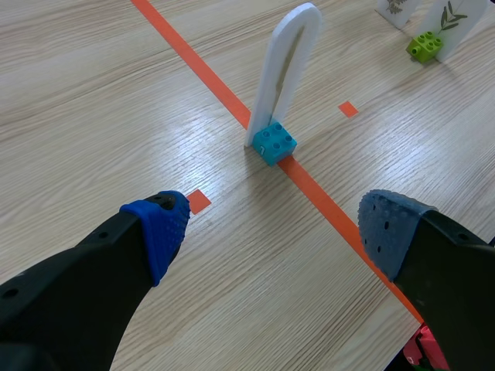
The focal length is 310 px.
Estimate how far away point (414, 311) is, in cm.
26.4
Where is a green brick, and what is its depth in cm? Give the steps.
Pixel: (425, 43)
Edge pixels: (413, 58), (435, 36)
Size in the image = sqrt((435 - 413)^2 + (58 - 36)^2) = 31 px
Physical size: about 4.2 cm
Distance from the camera = focal length * physical size / size in the image = 310 * 4.2 / 31 = 42.0 cm
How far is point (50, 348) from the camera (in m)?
0.066
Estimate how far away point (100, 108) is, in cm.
31.3
